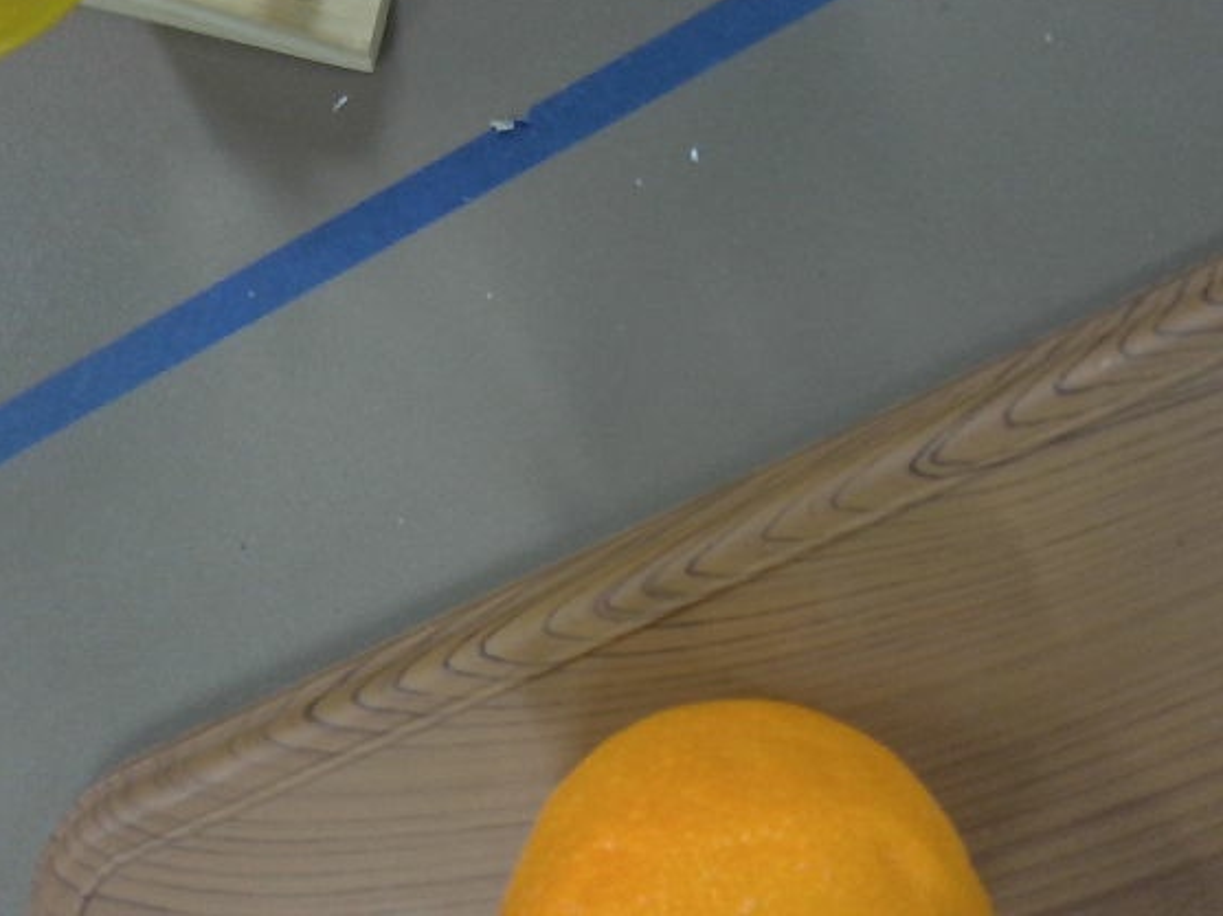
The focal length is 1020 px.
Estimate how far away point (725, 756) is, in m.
0.146
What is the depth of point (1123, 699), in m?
0.171
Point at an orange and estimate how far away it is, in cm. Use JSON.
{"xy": [723, 807], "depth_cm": 13.6}
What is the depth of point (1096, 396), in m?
0.172
